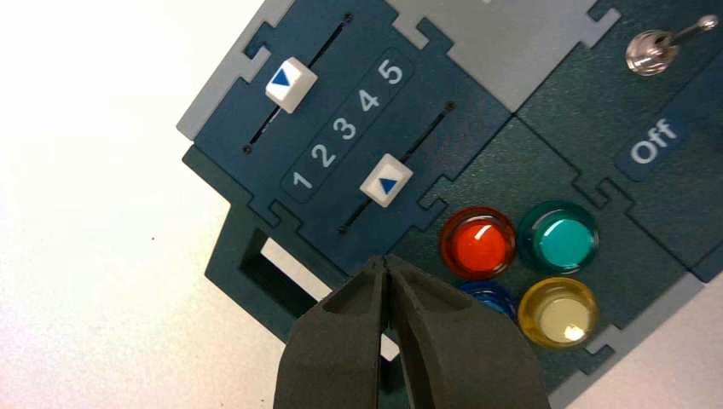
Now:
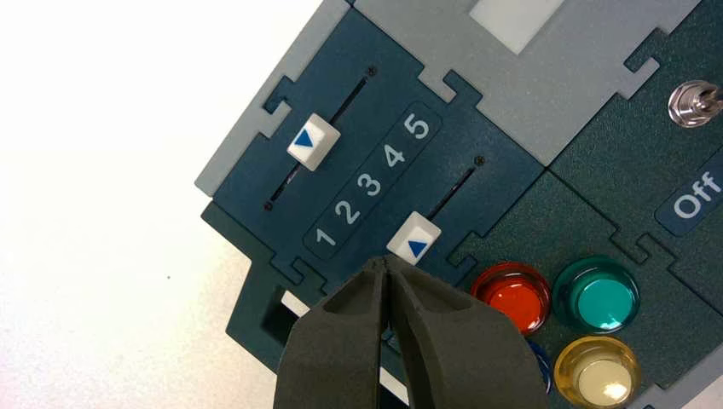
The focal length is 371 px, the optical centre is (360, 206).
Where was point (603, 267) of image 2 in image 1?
[566, 211]
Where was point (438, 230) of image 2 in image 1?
[410, 172]
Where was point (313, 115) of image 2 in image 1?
[291, 58]
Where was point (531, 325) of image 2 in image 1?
[497, 267]
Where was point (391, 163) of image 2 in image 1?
[366, 107]
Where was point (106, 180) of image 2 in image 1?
[92, 140]
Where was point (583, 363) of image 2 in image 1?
[545, 302]
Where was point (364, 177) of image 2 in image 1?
[340, 121]
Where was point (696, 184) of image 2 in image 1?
[652, 130]
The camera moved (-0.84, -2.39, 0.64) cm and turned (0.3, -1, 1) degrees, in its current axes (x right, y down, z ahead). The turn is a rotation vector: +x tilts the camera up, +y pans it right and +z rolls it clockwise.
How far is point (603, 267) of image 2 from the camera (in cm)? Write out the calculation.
In image 1: (566, 211)
Lens distortion: small
Corrected for the turn = (566, 211) rotated by (-0.3, 1, -1) degrees = (575, 209)
Shift in y = 209 - 267 = -58 px
Pixels from centre = 209 - 206 = 3 px
Depth = (focal length · move down - pixels from centre · move ahead) / shift = (371 · (-2.39) - 3 · 0.64) / (-58) = (-886.69 - 1.92) / (-58) = -888.61 / (-58) = 15.3 cm
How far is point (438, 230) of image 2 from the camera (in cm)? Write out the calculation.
In image 1: (410, 172)
Lens distortion: small
Corrected for the turn = (410, 172) rotated by (-0.3, 1, -1) degrees = (416, 173)
Shift in y = 173 - 230 = -57 px
Pixels from centre = 173 - 206 = -33 px
Depth = (focal length · move down - pixels from centre · move ahead) / shift = (371 · (-2.39) - (-33) · 0.64) / (-57) = (-886.69 - (-21.12)) / (-57) = -865.57 / (-57) = 15.2 cm
